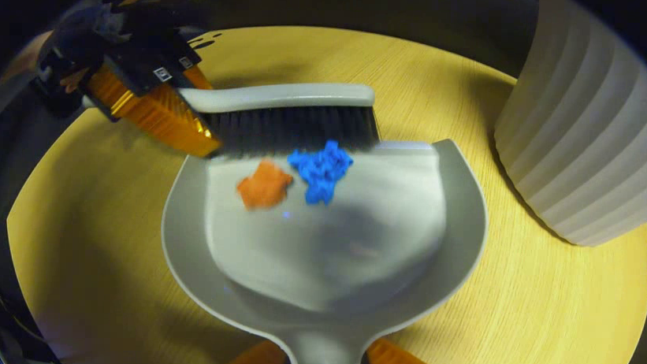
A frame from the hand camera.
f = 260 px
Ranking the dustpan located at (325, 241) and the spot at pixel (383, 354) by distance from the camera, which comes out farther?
dustpan located at (325, 241)
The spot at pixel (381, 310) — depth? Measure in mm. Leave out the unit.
120
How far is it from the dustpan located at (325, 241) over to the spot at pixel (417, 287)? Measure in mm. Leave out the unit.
65
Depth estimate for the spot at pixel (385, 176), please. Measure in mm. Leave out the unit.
172
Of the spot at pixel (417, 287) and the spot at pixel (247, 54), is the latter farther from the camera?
Yes
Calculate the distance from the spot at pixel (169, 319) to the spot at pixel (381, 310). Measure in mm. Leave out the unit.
142
